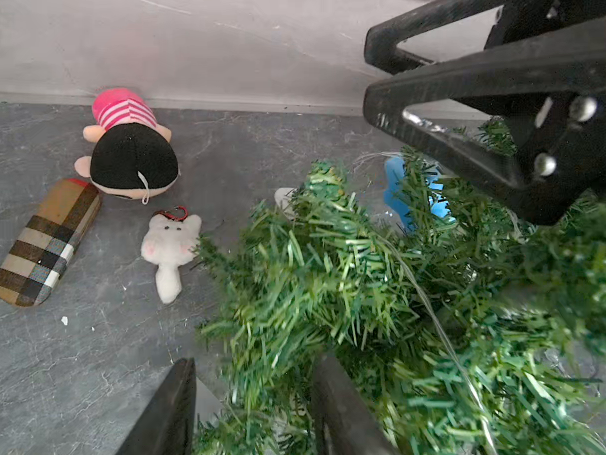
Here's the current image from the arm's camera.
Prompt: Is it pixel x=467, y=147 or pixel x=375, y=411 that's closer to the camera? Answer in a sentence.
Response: Comparing pixel x=467, y=147 with pixel x=375, y=411, the nearer to the camera is pixel x=467, y=147.

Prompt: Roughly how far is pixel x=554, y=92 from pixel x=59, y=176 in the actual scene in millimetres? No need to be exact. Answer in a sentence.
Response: A straight line from pixel x=554, y=92 to pixel x=59, y=176 would be 538 millimetres long.

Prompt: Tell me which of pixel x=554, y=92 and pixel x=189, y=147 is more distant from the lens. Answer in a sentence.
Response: Checking pixel x=554, y=92 against pixel x=189, y=147, the farther from the camera turns out to be pixel x=189, y=147.

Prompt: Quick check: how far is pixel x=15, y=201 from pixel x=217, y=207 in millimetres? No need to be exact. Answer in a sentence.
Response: Measured in 3D, the distance from pixel x=15, y=201 to pixel x=217, y=207 is 275 millimetres.

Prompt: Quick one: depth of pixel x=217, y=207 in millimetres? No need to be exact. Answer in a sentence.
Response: Measured from the camera, pixel x=217, y=207 is 496 millimetres away.

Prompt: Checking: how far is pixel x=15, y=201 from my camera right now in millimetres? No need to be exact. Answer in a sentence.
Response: The distance from the camera to pixel x=15, y=201 is 401 millimetres.

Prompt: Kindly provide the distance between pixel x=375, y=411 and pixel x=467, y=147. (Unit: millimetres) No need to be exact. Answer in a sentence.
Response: Pixel x=467, y=147 lies at a distance from pixel x=375, y=411 of about 107 millimetres.

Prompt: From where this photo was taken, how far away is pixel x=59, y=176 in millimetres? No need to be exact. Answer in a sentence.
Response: The range from the camera to pixel x=59, y=176 is 434 millimetres.

